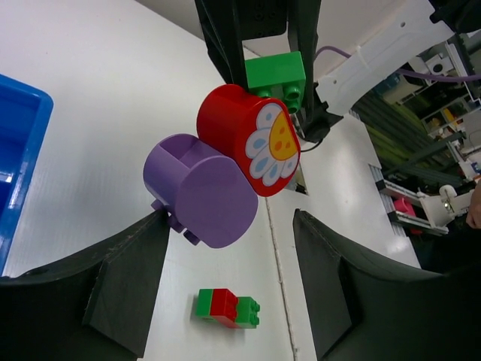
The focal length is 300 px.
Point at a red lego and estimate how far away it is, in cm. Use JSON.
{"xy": [248, 127], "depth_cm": 14.2}
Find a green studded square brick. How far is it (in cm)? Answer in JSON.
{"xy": [276, 75], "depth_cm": 16.4}
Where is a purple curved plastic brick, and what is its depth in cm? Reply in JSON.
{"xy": [201, 186], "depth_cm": 13.4}
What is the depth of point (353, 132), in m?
1.007
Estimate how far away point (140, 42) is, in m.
0.524
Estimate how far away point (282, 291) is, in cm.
47.7
